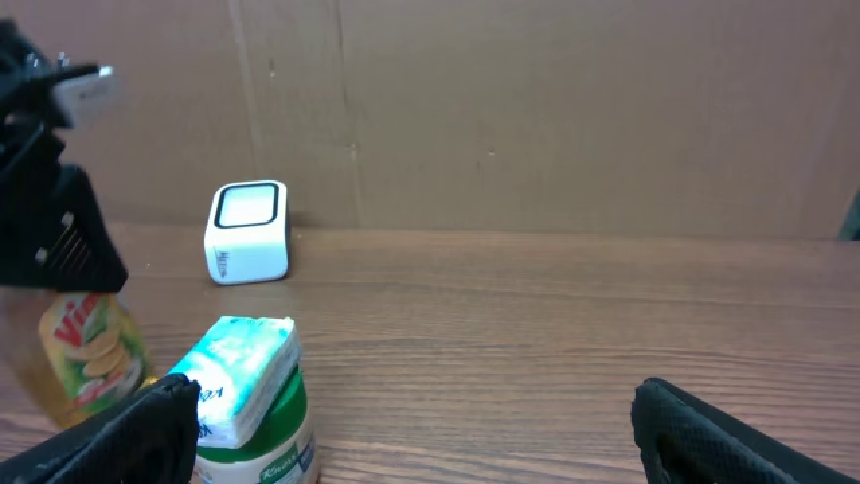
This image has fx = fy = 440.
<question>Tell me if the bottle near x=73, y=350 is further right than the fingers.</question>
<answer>no</answer>
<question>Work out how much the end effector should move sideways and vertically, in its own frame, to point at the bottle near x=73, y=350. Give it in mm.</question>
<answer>208mm left and 93mm down</answer>
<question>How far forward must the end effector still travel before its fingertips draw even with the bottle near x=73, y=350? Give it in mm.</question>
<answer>130mm</answer>
